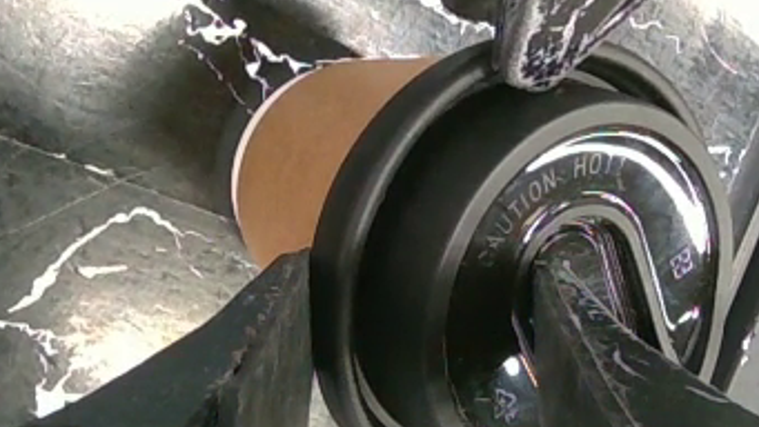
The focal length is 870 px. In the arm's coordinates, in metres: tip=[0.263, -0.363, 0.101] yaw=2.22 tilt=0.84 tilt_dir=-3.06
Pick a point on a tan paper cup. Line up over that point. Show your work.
Tan paper cup: pixel (297, 141)
Going straight down, the gripper lands at: (430, 282)
Gap right in the image ≈ -0.006 m
Gap up in the image ≈ 0.020 m
Image right, in the arm's axes = (cos(yaw), sin(yaw)) = (cos(2.22), sin(2.22)) = (-0.605, 0.797)
Image up, in the arm's axes = (-sin(yaw), cos(yaw)) = (-0.797, -0.605)
Move = gap right × image right + gap up × image up = -0.006 × (-0.605, 0.797) + 0.020 × (-0.797, -0.605) = (-0.012, -0.017) m
New position = tip + move = (0.263, -0.363) + (-0.012, -0.017) = (0.251, -0.380) m
Length of the move = √((-0.012)² + (-0.017)²) = 0.021 m
Lined up to begin with (within 0.02 m)? 0.021 ≥ 0.02, so no
